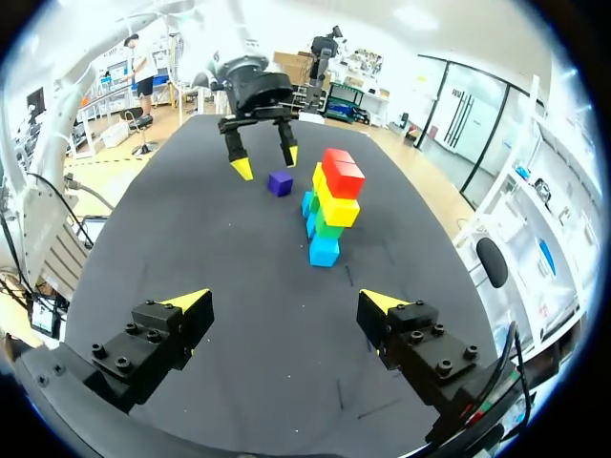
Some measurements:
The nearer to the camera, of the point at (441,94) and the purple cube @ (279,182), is the purple cube @ (279,182).
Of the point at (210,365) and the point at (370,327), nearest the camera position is the point at (370,327).
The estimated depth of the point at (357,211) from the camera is 21 cm.
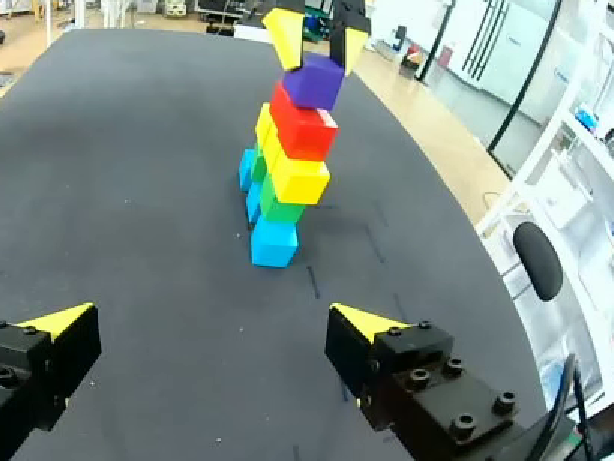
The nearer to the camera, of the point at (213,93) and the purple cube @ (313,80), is the purple cube @ (313,80).
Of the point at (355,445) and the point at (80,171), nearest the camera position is the point at (355,445).
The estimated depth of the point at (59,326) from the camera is 7 cm.
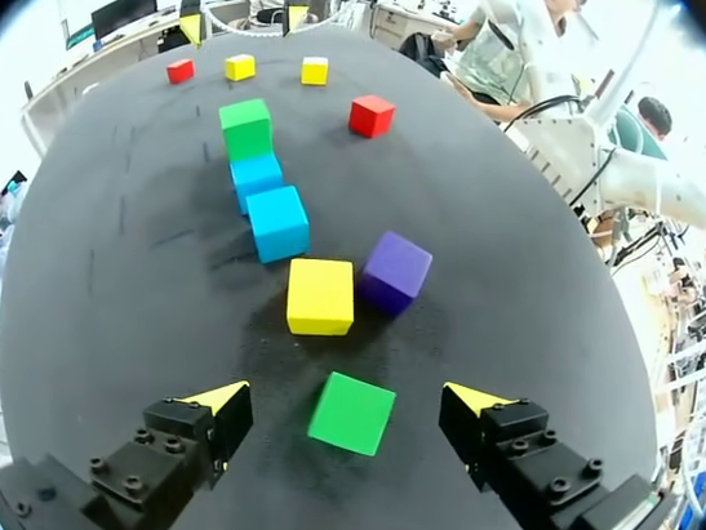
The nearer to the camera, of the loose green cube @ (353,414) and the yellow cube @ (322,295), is the loose green cube.
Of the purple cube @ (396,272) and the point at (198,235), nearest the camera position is the purple cube @ (396,272).
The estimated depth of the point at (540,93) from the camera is 43 cm.
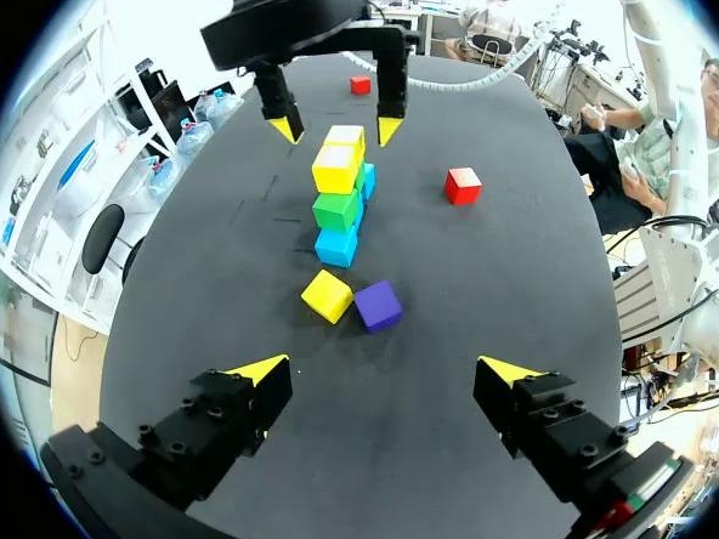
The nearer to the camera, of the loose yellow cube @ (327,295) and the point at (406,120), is the loose yellow cube @ (327,295).
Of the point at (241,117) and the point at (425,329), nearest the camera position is the point at (425,329).
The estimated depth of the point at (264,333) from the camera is 23 cm.
